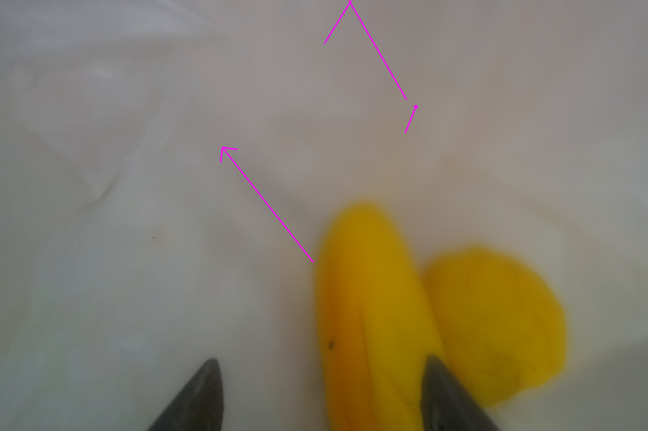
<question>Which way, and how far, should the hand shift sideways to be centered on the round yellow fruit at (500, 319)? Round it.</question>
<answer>9 cm right to line up with the round yellow fruit at (500, 319).</answer>
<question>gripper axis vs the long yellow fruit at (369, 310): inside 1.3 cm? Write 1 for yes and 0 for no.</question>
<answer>0</answer>
